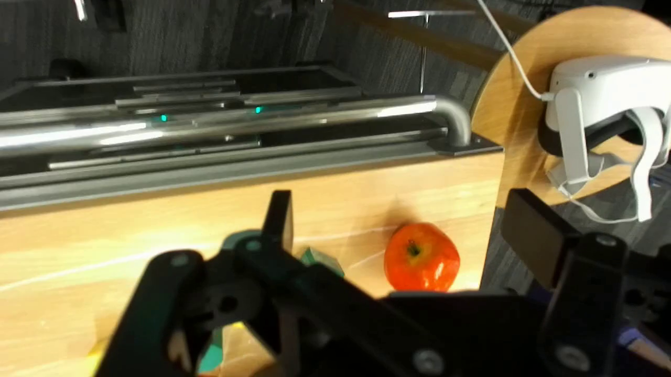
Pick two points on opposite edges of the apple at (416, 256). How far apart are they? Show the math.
Real span ≈ 7.5 cm
Opposite edges: (383, 256), (459, 257)
Span in pixels = sqrt((459 - 383)^2 + (257 - 256)^2) = 76 px
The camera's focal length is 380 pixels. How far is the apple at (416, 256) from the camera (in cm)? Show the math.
Depth = focal length * real span / span in pixels = 380 * 7.5 / 76 = 37.5 cm
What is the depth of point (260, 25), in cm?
109.7
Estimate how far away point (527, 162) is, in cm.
57.4
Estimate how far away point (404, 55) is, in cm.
126.6
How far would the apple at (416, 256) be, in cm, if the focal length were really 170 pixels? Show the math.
Depth = focal length * real span / span in pixels = 170 * 7.5 / 76 = 16.8 cm
